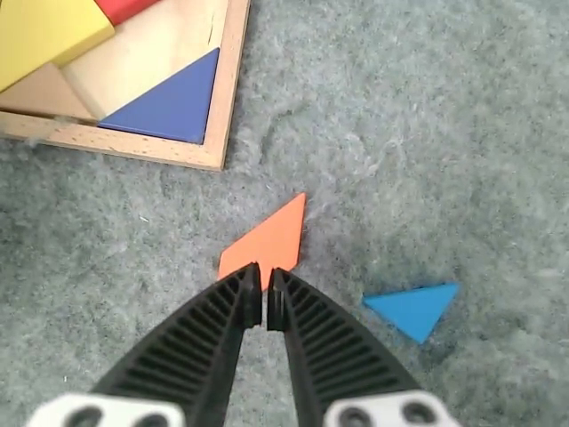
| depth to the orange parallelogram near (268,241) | 18.5 cm |
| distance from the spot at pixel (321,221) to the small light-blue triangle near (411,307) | 5.9 cm |
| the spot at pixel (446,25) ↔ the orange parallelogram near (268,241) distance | 15.2 cm |
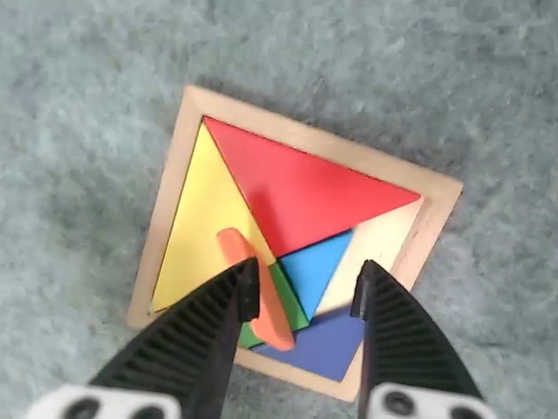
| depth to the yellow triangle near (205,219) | 17.4 cm |
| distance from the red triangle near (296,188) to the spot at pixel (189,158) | 4.7 cm |
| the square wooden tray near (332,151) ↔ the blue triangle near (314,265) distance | 5.2 cm |
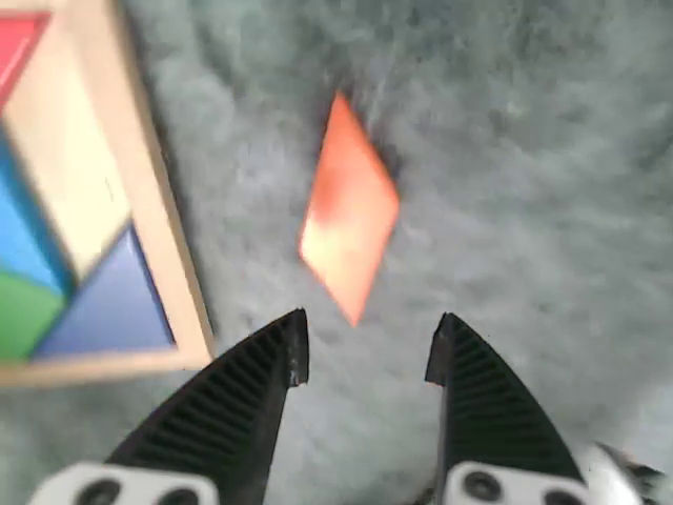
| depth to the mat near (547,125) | 14.0 cm |
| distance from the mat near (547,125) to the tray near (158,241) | 11.9 cm |
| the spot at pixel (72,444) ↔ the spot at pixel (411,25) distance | 20.6 cm |
